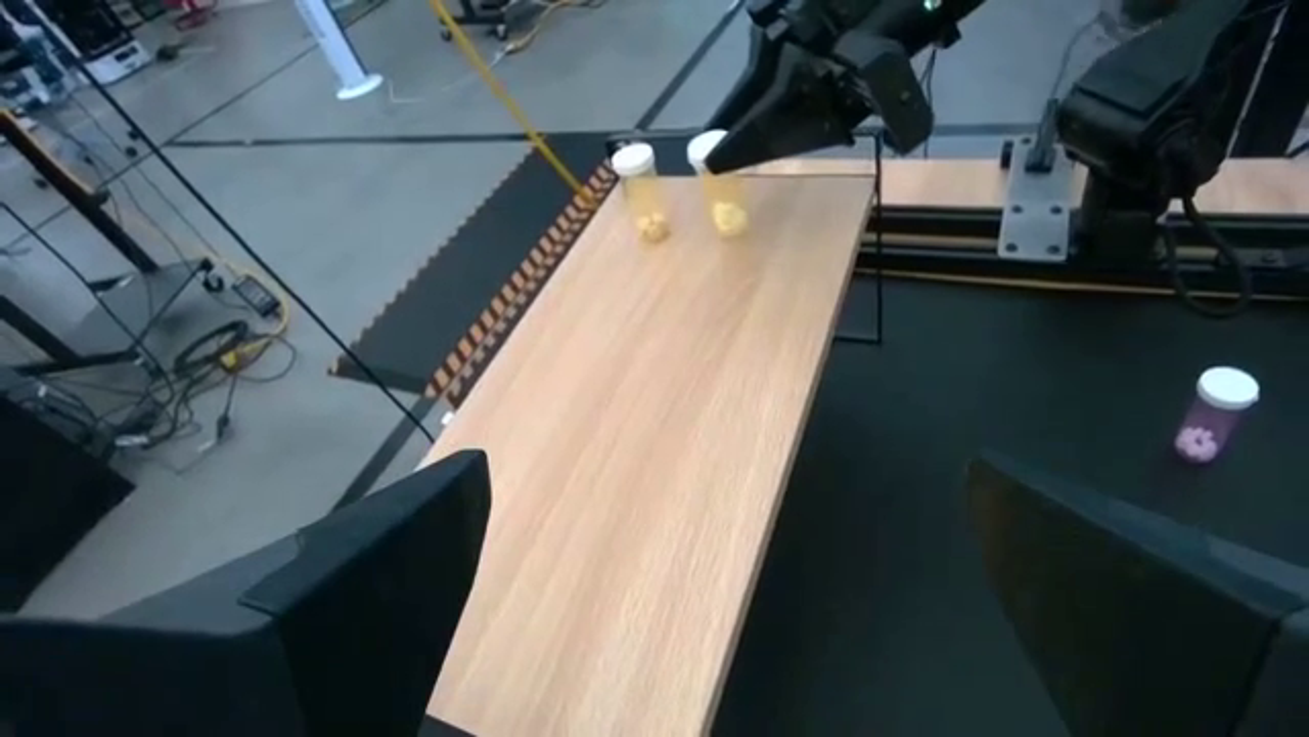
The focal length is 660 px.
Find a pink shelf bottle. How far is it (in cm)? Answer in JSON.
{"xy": [1224, 387], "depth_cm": 37.3}
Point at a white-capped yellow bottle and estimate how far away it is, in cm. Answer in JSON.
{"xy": [635, 156], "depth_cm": 41.6}
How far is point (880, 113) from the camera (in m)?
0.300
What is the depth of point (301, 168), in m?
3.434
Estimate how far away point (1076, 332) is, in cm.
49.7
